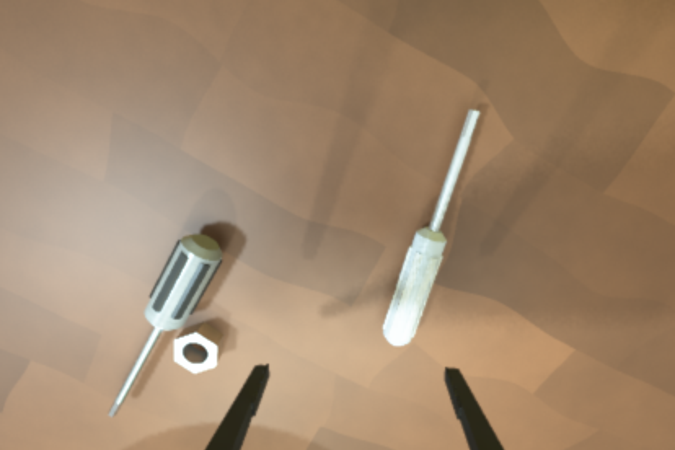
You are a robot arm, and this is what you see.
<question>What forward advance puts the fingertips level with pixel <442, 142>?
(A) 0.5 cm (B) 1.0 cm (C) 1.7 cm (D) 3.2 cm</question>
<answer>(D)</answer>
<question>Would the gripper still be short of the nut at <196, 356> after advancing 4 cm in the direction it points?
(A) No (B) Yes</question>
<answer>(A)</answer>
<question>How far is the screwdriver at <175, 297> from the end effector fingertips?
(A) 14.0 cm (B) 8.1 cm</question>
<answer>(B)</answer>
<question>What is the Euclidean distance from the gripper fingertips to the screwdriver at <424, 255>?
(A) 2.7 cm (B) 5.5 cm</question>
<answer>(B)</answer>
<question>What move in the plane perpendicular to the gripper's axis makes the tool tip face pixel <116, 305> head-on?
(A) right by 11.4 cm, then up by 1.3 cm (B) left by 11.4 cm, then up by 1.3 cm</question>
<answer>(B)</answer>
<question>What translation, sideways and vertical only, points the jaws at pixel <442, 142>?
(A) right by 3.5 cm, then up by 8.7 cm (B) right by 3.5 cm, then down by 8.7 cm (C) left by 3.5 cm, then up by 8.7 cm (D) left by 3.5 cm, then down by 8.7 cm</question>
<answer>(A)</answer>
